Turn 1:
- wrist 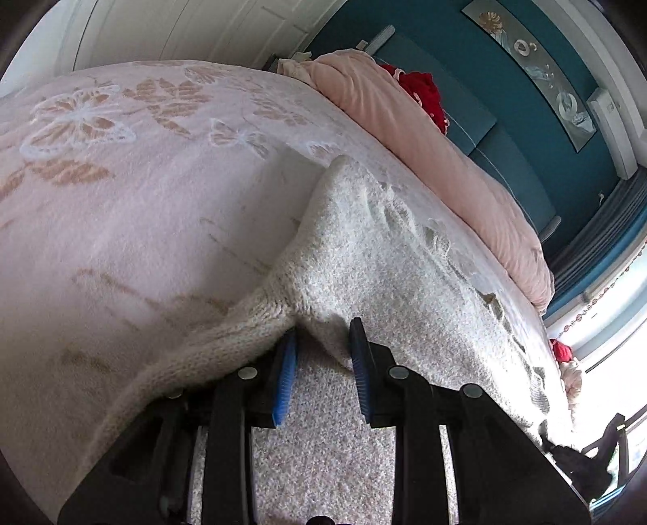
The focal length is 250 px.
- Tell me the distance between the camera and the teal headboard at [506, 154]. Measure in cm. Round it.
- 128 cm.
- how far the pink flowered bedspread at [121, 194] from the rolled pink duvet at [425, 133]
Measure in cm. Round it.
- 82 cm.
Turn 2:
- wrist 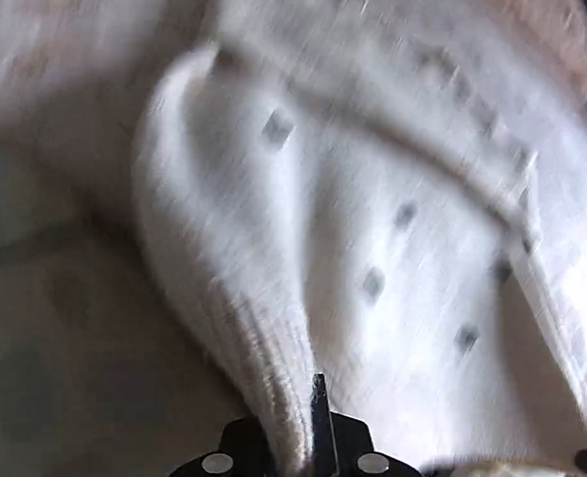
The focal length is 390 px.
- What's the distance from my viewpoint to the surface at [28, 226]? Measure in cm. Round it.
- 19 cm.
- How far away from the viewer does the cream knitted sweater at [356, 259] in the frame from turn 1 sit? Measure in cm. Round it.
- 15 cm.
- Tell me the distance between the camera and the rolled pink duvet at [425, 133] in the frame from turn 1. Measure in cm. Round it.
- 67 cm.
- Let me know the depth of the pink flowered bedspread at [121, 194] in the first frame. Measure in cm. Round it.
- 9 cm.
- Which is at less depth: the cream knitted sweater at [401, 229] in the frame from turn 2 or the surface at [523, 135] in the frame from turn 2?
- The cream knitted sweater at [401, 229] in the frame from turn 2.
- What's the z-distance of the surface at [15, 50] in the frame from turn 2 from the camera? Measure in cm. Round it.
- 20 cm.
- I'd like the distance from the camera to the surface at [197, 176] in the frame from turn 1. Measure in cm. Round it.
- 13 cm.
